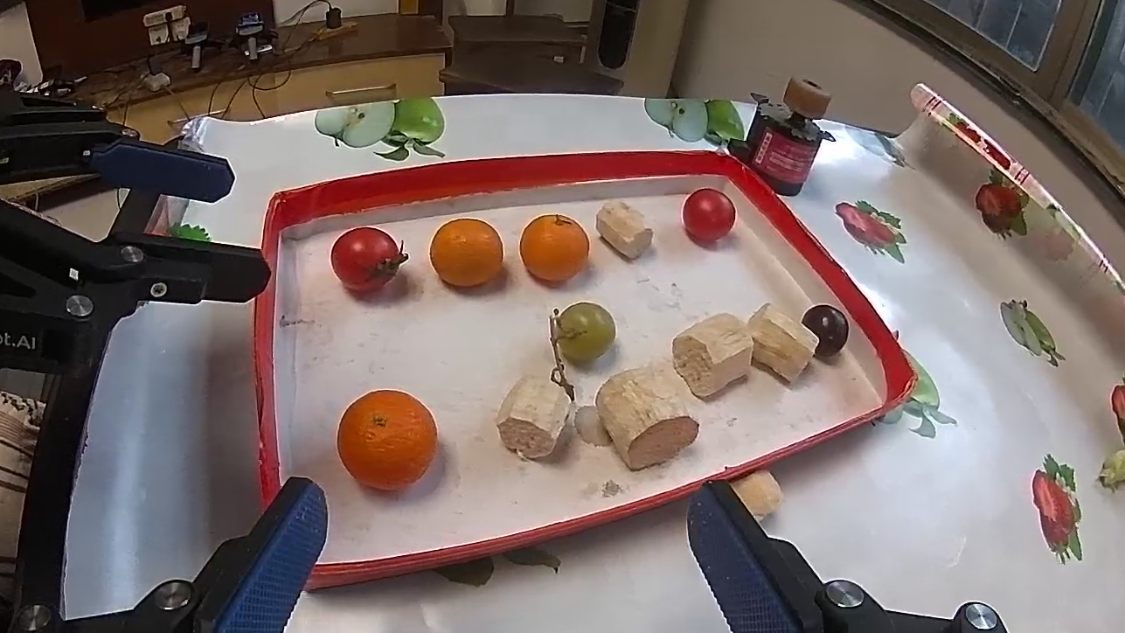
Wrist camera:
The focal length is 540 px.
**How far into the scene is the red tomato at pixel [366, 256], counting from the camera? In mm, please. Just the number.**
241

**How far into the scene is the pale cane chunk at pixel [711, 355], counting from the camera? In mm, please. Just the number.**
220

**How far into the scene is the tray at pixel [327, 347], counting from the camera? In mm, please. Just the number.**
237

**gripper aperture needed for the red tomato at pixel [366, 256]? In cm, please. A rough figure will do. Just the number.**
3

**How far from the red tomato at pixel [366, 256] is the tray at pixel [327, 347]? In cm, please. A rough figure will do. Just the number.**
5

